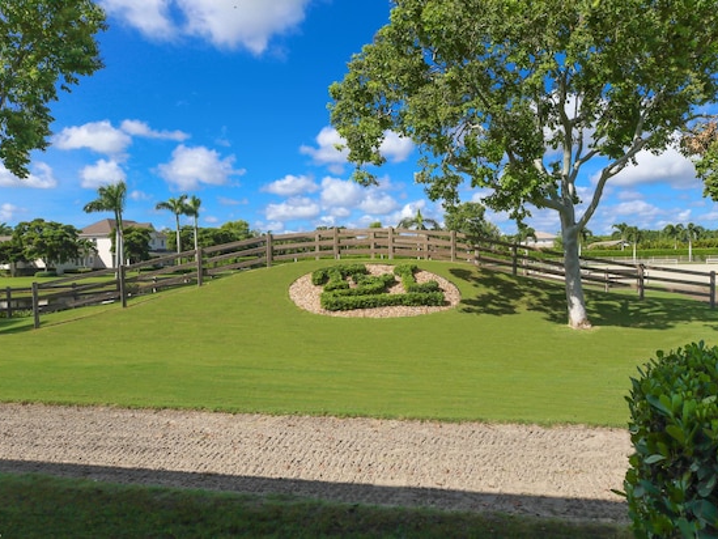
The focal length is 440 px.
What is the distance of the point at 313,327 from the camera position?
14258mm

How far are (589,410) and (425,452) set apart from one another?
10.1ft

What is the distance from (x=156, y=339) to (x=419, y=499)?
11134mm

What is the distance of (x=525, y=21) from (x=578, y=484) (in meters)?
12.4

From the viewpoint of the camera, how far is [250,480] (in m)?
4.63

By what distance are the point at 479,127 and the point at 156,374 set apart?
36.7 ft

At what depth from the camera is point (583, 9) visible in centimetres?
1154

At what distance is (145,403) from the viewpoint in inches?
285

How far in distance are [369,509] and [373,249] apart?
1581 centimetres

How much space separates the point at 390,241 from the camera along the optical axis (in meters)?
19.3

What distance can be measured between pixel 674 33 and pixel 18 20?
21521 mm

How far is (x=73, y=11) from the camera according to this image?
17072 mm

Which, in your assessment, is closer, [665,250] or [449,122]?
[449,122]

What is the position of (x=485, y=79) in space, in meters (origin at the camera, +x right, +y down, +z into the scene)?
(3.93, -5.87, 13.41)

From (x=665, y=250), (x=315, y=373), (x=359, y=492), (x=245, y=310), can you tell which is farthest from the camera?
(x=665, y=250)

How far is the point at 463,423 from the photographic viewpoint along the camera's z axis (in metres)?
6.23

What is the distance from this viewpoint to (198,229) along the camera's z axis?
66305 mm

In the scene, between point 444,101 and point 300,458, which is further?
point 444,101

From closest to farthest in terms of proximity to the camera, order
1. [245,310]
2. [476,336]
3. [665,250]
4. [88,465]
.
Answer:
[88,465] < [476,336] < [245,310] < [665,250]

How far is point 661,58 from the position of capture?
489 inches

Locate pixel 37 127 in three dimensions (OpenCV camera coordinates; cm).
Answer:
(-1193, -527, 1691)

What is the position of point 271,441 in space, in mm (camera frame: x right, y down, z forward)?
(-1126, 2227, 5746)
